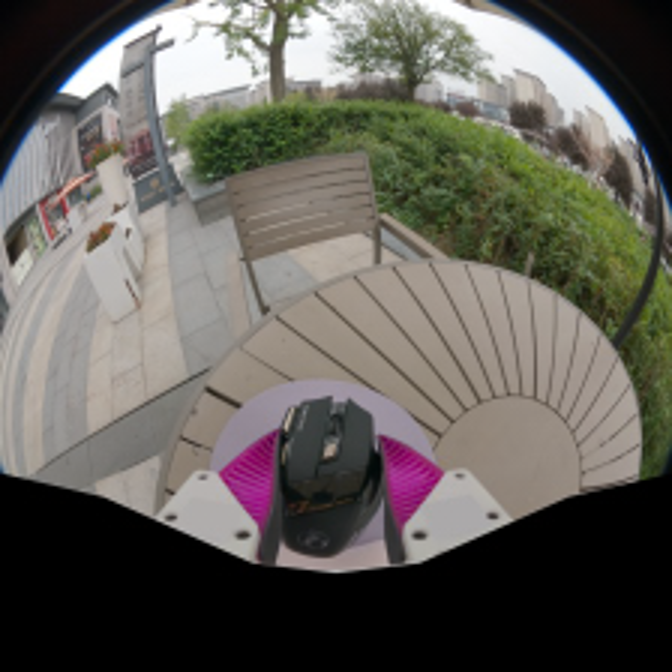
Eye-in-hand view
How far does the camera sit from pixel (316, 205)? approx. 0.79 m
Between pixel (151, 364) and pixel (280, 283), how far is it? approx. 0.96 m
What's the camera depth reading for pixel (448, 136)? approx. 1.85 m
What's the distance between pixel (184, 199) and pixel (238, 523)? approx. 4.59 m
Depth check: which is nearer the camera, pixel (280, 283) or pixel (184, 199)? pixel (280, 283)
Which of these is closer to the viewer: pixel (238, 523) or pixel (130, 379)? pixel (238, 523)
